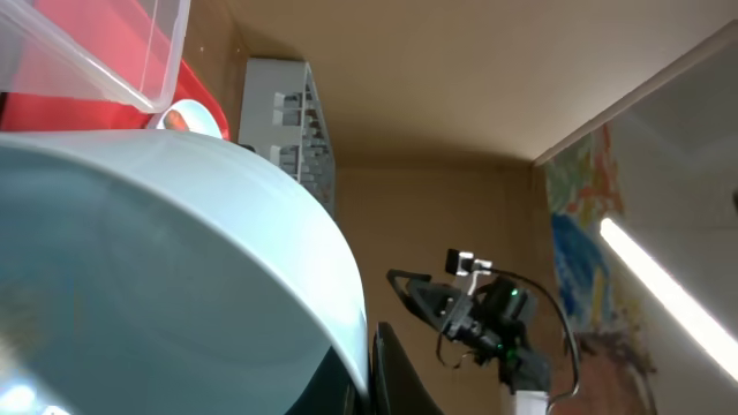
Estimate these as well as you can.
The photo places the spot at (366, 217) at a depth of one hundred nineteen centimetres.
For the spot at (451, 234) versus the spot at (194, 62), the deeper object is the spot at (451, 234).
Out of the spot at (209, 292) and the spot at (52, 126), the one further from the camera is the spot at (52, 126).
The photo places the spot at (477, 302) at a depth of fifty-eight centimetres.
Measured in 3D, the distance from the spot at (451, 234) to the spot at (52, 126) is one hundred two centimetres.
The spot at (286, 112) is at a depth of sixty centimetres.
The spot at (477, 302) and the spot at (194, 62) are fifty-one centimetres apart.
